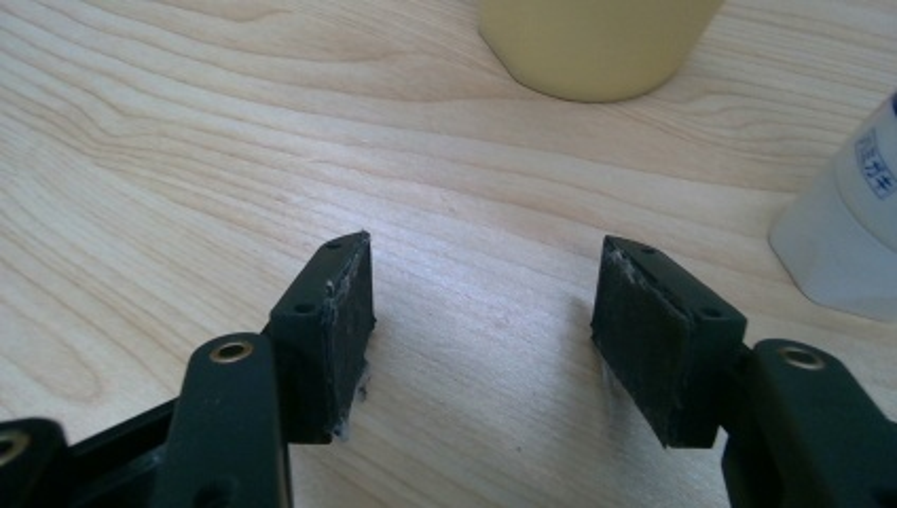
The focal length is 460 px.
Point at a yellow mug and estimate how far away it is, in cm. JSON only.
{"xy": [589, 49], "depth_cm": 12.7}
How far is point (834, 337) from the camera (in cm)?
10.8
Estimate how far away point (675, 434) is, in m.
0.071
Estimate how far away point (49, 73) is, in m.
0.152
